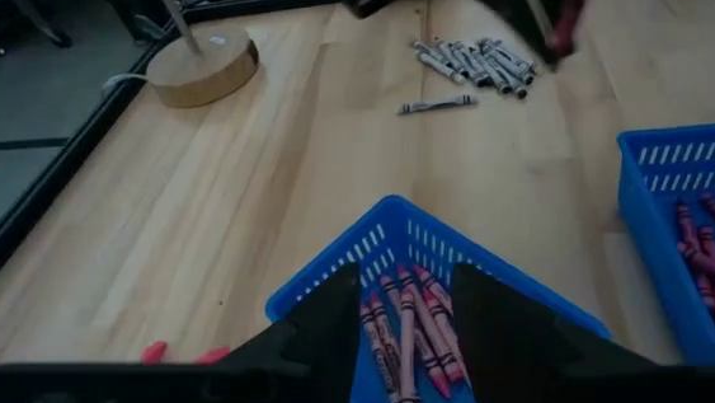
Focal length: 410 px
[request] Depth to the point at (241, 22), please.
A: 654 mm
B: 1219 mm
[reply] A
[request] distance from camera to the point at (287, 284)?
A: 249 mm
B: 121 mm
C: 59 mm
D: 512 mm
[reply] A
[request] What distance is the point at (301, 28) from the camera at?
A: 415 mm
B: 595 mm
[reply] B
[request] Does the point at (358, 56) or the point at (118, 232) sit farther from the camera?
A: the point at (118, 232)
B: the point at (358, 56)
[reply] B
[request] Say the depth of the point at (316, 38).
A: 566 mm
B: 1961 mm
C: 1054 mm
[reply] A
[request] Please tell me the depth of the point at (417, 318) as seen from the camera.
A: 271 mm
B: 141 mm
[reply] A
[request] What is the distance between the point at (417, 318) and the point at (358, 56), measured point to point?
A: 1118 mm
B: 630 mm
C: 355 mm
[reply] C
